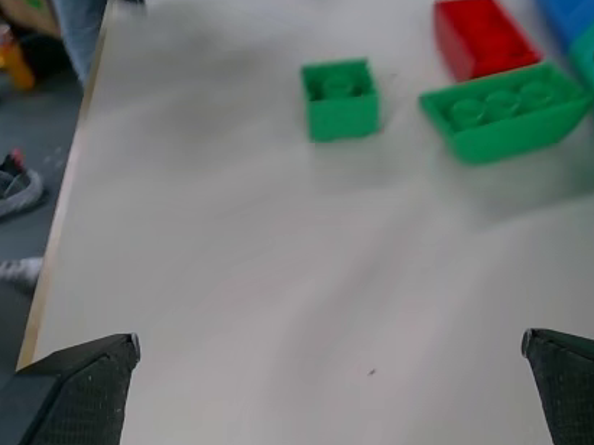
- The loose blocks width? Use cm. Return JSON.
- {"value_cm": 3.0}
- what is distance of the loose blocks to the camera
Use cm. Return JSON.
- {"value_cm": 24.7}
